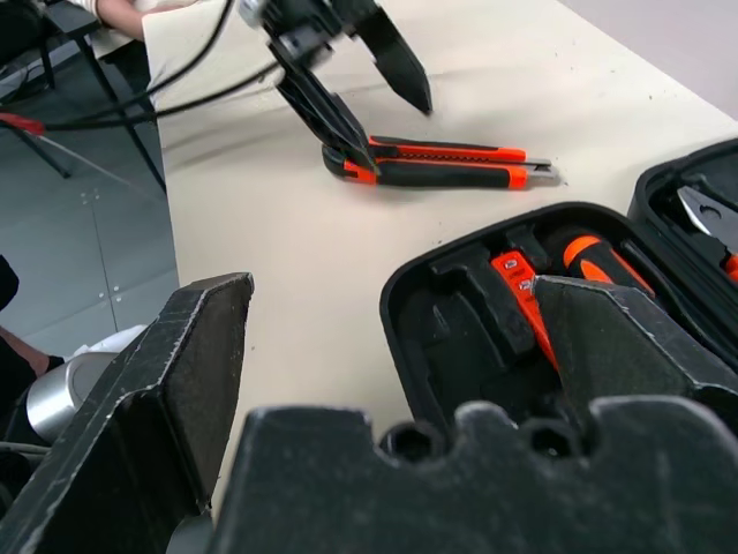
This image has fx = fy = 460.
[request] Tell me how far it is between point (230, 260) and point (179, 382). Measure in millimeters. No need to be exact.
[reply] Roughly 232 mm.
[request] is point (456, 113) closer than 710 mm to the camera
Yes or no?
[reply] Yes.
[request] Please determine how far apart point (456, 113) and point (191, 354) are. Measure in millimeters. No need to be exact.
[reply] Roughly 318 mm.
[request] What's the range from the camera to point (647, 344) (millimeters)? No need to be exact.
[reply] Roughly 65 mm.
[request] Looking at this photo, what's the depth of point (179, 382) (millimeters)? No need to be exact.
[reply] Roughly 61 mm.
